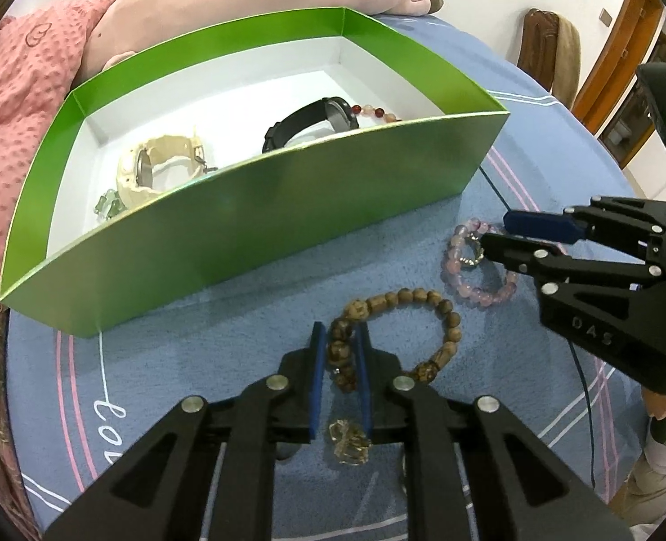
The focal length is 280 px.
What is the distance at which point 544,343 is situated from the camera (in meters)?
0.13

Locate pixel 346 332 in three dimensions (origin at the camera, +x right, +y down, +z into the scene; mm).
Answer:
(6, 29, 128)

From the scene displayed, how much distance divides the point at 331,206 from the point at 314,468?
123 mm

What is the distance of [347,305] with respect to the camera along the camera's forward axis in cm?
13.4

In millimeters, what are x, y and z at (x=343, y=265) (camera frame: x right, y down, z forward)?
(6, -3, 147)

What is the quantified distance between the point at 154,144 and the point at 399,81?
190mm

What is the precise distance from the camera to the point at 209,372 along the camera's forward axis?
0.395 ft

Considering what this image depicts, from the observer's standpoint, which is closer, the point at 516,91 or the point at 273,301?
the point at 273,301

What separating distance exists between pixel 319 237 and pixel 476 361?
0.356ft

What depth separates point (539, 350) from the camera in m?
0.13

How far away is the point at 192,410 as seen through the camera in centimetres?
6.5

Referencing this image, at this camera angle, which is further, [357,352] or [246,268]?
[246,268]

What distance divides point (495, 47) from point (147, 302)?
1226mm

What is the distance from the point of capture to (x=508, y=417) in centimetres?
5.7

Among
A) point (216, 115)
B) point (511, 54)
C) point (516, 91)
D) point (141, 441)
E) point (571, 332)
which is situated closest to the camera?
point (141, 441)

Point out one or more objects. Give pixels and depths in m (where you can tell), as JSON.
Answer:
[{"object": "pink bead bracelet", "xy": [471, 261]}, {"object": "brown wooden bead bracelet", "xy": [406, 329]}, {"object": "black watch", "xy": [311, 118], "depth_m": 0.174}, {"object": "green box", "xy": [266, 225], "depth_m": 0.114}, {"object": "cream watch", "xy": [158, 167], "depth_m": 0.169}]

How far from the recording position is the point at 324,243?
0.15 m

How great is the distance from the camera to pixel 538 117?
0.24 meters
